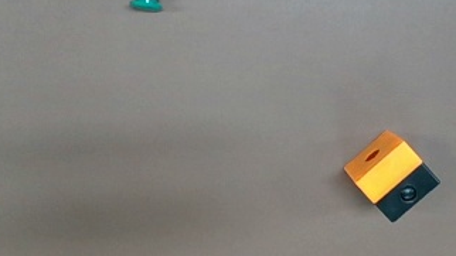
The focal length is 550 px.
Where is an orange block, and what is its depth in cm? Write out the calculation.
Location: (387, 161)
Edge pixels: (359, 186), (407, 144)
Apparent size = sqrt((407 - 359)^2 + (186 - 144)^2) = 64 px
Actual size ≈ 7.0 cm
Distance from the camera = focal length * actual size / apparent size = 550 * 7.0 / 64 = 60.2 cm
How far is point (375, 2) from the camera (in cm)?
65.0
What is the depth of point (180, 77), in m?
0.668
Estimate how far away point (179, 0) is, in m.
0.653
